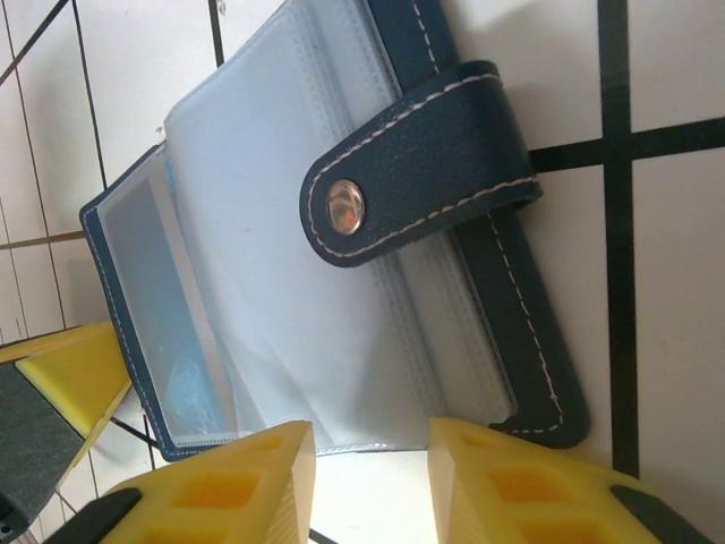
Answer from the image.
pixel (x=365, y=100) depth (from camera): 0.079 meters.
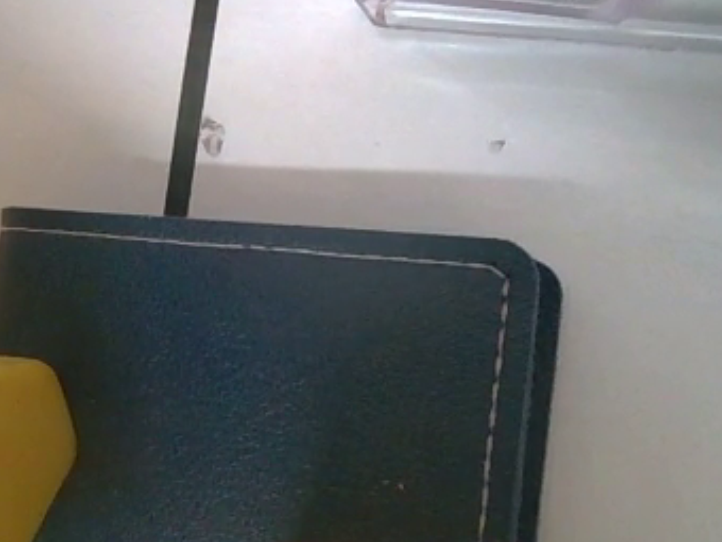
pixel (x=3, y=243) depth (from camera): 0.114 meters.
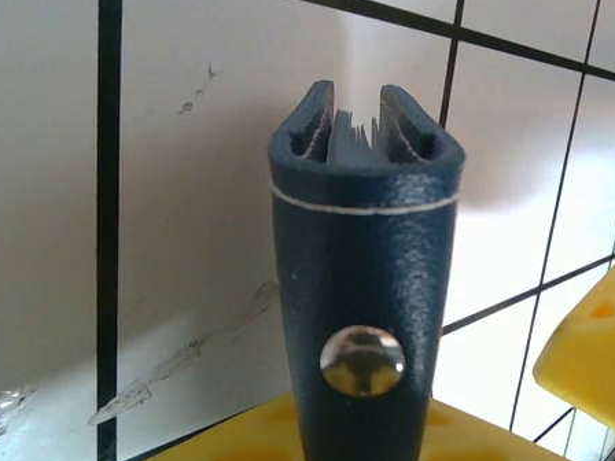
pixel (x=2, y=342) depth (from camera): 0.093 meters.
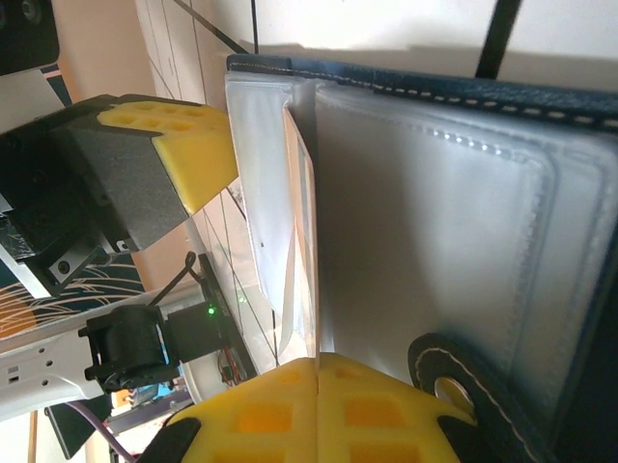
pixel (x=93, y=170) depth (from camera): 0.154 meters.
